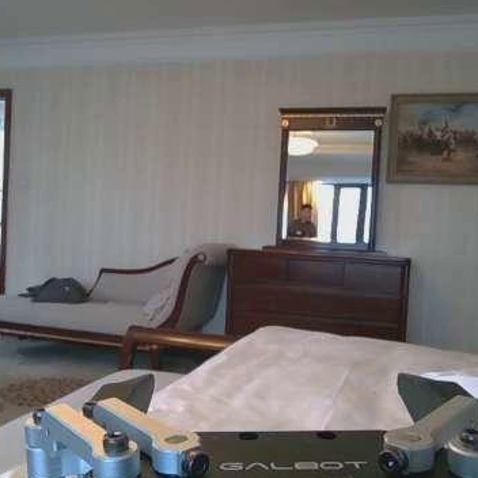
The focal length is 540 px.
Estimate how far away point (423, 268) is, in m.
3.54
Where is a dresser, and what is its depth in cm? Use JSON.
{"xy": [337, 292], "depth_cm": 324.6}
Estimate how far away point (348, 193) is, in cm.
362.3
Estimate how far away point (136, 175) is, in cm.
403.7
